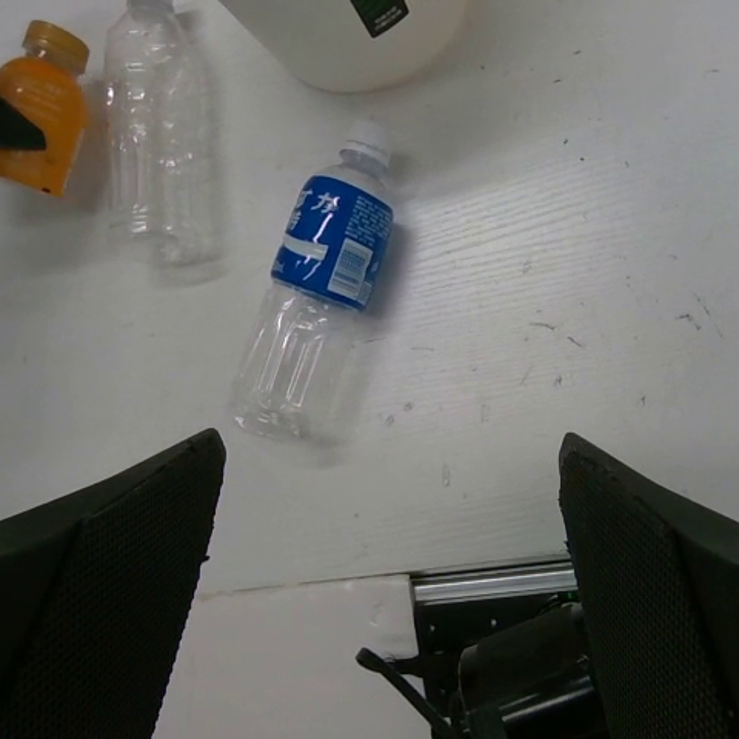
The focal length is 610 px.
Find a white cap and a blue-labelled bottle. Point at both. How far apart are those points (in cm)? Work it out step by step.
White cap: at (368, 139), depth ~ 37.6 cm
Blue-labelled bottle: at (330, 254), depth ~ 35.9 cm
Gap in the image plane ~ 7.9 cm
Depth gap = 37.6 - 35.9 = 1.7 cm
Straight-line distance = sqrt(gap in the image plane**2 + depth gap**2) = sqrt(7.9**2 + 1.7**2) = 8.1 cm
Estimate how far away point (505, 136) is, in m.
0.397
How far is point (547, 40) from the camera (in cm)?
39.3
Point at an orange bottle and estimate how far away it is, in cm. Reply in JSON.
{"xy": [39, 83], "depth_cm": 41.8}
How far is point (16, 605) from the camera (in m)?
0.073
